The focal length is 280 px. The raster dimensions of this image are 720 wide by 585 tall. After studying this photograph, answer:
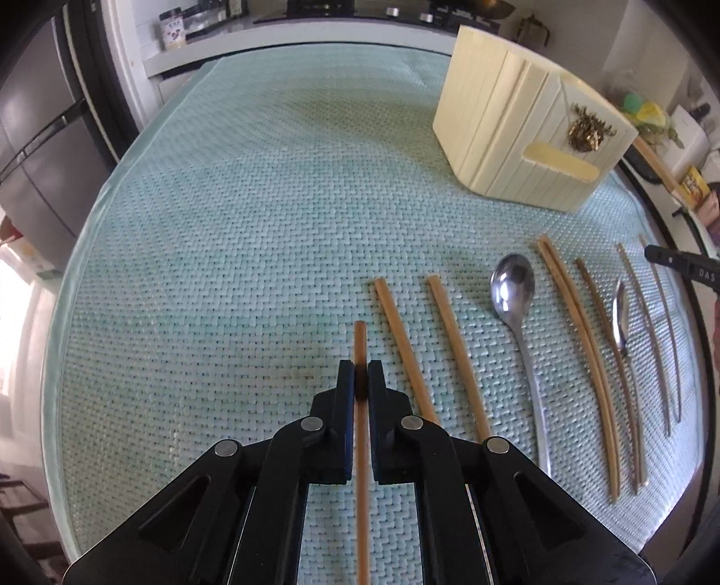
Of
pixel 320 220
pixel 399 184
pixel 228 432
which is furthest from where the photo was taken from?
pixel 399 184

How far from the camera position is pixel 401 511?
0.11m

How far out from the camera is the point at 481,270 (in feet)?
0.57

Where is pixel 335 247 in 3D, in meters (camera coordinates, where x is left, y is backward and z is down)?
(0.014, -0.173, -0.032)

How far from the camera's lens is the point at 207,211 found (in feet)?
0.59

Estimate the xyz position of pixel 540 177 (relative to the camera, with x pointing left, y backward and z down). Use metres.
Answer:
(-0.152, -0.179, -0.100)

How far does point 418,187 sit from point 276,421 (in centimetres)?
19.0

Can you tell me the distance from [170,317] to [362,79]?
37.2 centimetres

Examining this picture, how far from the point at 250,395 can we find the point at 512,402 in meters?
0.15

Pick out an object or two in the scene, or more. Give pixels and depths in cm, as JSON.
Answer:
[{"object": "steel spoon", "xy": [513, 284], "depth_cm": 14.8}, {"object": "pale green woven mat", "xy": [270, 202], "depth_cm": 18.7}, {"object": "cream slatted utensil box", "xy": [518, 126], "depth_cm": 14.0}, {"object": "single wooden chopstick", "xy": [360, 342], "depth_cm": 13.7}]

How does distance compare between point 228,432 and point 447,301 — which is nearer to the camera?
point 228,432

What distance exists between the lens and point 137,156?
212mm

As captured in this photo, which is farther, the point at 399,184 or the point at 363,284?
the point at 399,184

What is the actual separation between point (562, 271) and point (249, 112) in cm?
34.5

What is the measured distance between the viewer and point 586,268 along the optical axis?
0.582ft

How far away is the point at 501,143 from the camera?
15.8 centimetres

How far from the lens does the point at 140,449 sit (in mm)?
106

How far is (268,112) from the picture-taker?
0.803 feet
